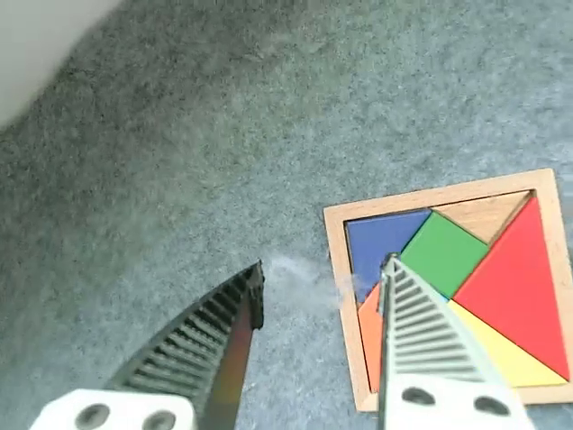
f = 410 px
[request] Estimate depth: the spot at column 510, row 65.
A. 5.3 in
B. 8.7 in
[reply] B
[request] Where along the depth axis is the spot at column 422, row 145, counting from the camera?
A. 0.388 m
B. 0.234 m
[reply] B
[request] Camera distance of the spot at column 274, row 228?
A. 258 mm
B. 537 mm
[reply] A
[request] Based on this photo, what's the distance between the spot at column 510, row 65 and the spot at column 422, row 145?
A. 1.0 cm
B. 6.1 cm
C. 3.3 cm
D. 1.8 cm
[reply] B
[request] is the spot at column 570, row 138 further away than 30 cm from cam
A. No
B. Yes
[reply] A
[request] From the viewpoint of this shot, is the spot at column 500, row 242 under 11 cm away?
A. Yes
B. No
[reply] B
